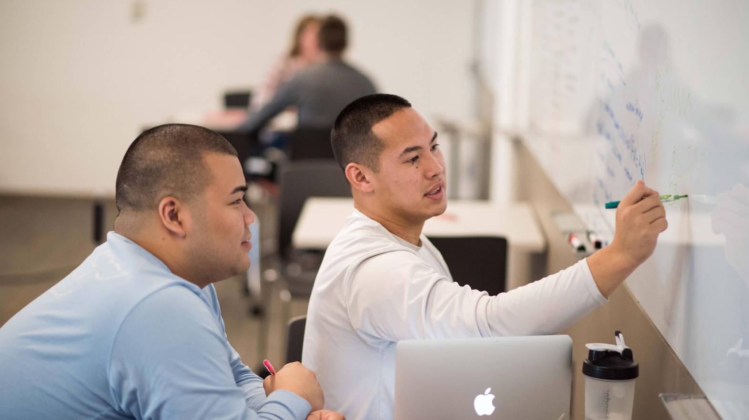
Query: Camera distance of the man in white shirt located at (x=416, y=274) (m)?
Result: 2.028 m.
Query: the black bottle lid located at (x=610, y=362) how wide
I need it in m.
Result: 0.085 m.
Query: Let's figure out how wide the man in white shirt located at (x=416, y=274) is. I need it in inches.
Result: 19.4 in.
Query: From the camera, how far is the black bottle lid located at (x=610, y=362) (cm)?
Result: 186.2 cm.
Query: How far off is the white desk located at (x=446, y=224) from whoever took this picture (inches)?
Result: 133.7 in.
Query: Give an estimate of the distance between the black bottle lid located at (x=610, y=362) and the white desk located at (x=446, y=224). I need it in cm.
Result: 155.6 cm.
